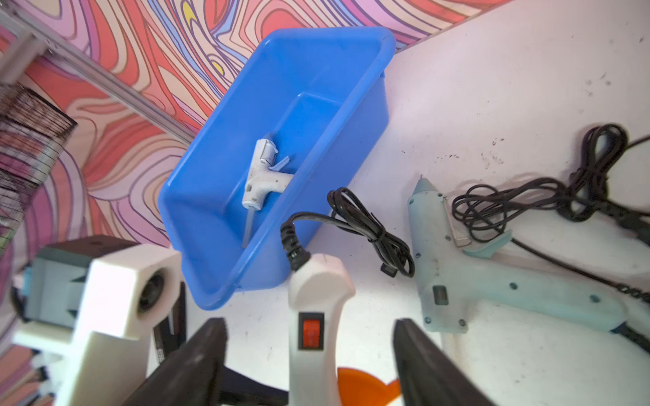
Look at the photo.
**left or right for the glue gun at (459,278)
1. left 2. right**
2.

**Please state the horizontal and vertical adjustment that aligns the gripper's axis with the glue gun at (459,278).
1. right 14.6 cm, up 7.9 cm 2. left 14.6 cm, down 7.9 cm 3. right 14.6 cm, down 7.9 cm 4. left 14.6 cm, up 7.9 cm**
3.

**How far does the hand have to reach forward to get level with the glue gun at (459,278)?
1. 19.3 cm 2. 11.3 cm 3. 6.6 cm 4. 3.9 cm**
2.

